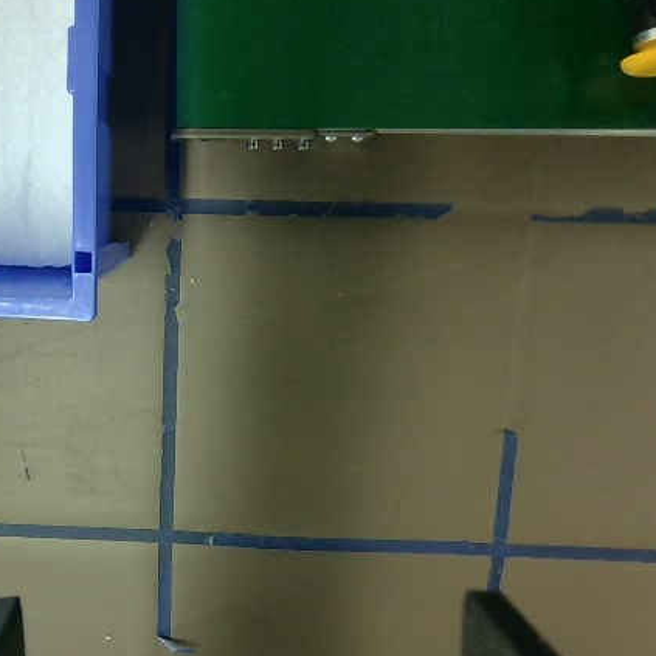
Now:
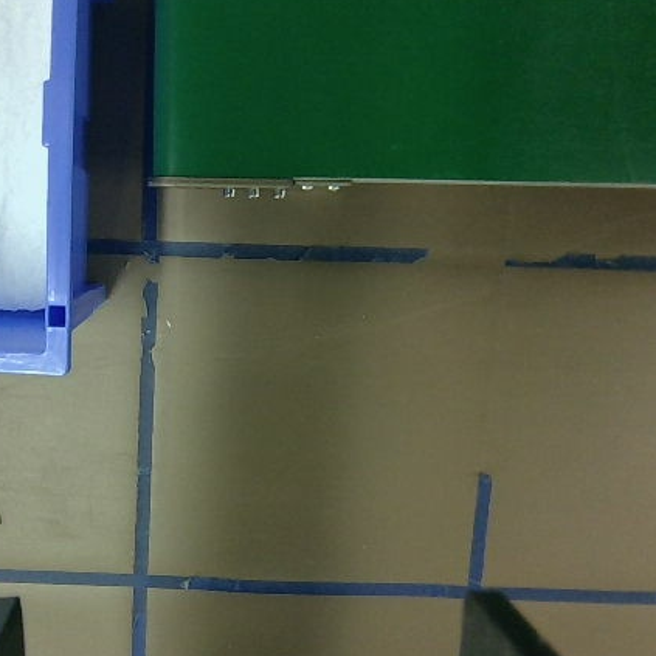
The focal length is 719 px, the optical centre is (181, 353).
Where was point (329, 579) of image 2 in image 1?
[353, 536]
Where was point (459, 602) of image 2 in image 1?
[484, 560]
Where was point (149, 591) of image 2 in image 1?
[174, 547]
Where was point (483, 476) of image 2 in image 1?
[508, 434]
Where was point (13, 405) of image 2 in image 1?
[39, 363]
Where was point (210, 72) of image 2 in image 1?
[233, 21]
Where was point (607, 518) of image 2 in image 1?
[634, 476]
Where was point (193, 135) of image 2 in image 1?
[216, 85]
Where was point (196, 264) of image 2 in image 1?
[219, 221]
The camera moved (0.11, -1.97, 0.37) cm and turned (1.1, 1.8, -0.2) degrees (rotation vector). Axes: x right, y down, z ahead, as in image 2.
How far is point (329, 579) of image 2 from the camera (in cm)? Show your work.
Same point in image 1: (353, 536)
Lens distortion: small
Without the rotation = (353, 536) rotated by (-1.1, -1.8, 0.2) degrees = (329, 550)
Disparity in y = 550 - 579 = -29 px
Pixels from centre = 550 - 353 = 197 px
Depth = (focal length * move down - pixels from centre * move ahead) / disparity = (719 * (-1.97) - 197 * 0.37) / (-29) = (-1416.43 - 72.89) / (-29) = -1489.32 / (-29) = 51.4 cm
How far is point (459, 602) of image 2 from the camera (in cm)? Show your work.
Same point in image 1: (484, 560)
Lens distortion: small
Without the rotation = (484, 560) rotated by (-1.1, -1.8, 0.2) degrees = (459, 573)
Disparity in y = 573 - 602 = -29 px
Pixels from centre = 573 - 353 = 220 px
Depth = (focal length * move down - pixels from centre * move ahead) / disparity = (719 * (-1.97) - 220 * 0.37) / (-29) = (-1416.43 - 81.4) / (-29) = -1497.83 / (-29) = 51.6 cm
